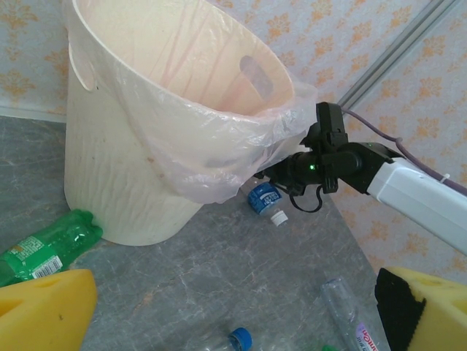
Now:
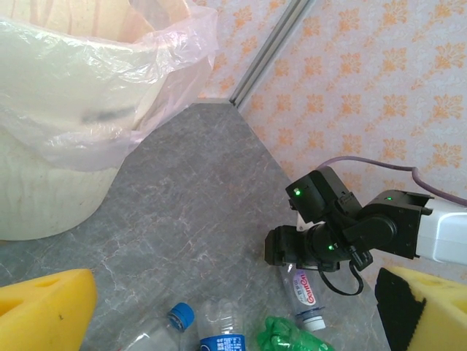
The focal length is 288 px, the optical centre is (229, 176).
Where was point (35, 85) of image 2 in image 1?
[191, 142]
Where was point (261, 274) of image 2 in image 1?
[313, 319]
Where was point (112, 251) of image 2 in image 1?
[188, 268]
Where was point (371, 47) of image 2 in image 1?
[452, 115]
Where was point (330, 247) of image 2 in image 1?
moved
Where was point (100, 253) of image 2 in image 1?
[179, 268]
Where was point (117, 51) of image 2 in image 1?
[249, 124]
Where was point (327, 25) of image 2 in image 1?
[406, 89]
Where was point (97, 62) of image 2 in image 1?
[235, 131]
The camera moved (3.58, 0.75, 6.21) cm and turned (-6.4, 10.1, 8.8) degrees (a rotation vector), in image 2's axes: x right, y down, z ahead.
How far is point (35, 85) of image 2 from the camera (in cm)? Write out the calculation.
In image 1: (191, 142)
Lens distortion: small
With the camera's turn undone = (191, 142) rotated by (6.4, -10.1, -8.8) degrees = (129, 117)
Parallax in x = 129 - 35 = 94 px
Pixels from centre = 129 - 229 = -100 px
Depth = (focal length * move right - pixels from centre * move ahead) / parallax = (288 * 3.58 - (-100) * 6.21) / 94 = (1031.04 - (-621)) / 94 = 1652.04 / 94 = 17.6 cm
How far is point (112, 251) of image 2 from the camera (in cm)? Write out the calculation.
In image 1: (188, 268)
Lens distortion: small
With the camera's turn undone = (188, 268) rotated by (6.4, -10.1, -8.8) degrees = (149, 245)
Parallax in x = 149 - 112 = 37 px
Pixels from centre = 149 - 229 = -80 px
Depth = (focal length * move right - pixels from centre * move ahead) / parallax = (288 * 3.58 - (-80) * 6.21) / 37 = (1031.04 - (-496.8)) / 37 = 1527.84 / 37 = 41.3 cm
